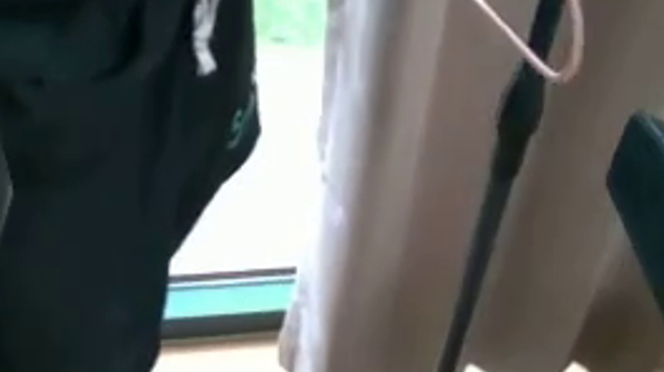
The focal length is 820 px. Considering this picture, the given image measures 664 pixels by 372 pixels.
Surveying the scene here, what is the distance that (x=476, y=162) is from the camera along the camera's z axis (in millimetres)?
1054

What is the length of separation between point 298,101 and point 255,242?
1.049 feet

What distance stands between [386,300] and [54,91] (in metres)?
0.872

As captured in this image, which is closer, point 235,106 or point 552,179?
point 235,106

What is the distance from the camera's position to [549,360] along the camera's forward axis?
1.359m

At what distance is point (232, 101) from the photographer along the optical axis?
800 mm

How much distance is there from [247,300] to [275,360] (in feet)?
0.385

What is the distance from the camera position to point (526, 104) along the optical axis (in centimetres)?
66.7

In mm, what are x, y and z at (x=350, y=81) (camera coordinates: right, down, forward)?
(19, -118, 933)

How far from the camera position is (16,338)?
0.494 metres

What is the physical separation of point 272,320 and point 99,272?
0.926m

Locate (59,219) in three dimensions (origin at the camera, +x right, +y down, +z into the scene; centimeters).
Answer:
(-16.5, 2.0, 48.3)

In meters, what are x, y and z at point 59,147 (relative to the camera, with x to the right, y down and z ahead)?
(-0.155, -0.022, 0.454)

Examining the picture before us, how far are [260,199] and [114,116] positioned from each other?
0.910m

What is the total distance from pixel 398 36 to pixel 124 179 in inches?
17.28

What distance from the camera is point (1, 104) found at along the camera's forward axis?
1.357 feet

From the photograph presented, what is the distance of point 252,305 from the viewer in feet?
4.765

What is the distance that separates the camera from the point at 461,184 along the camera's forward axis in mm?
1084

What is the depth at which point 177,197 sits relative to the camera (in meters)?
0.707
